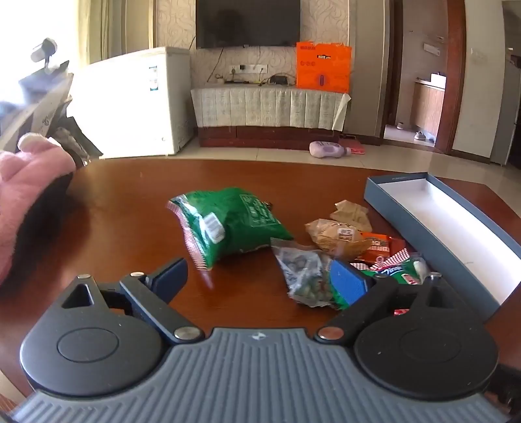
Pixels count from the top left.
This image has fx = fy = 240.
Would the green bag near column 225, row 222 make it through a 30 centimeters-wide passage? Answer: yes
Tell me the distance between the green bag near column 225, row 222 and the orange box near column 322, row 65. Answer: about 178.5 centimeters
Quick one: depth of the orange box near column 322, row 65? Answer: about 160.0 centimeters
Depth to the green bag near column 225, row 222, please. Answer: about 26.2 centimeters
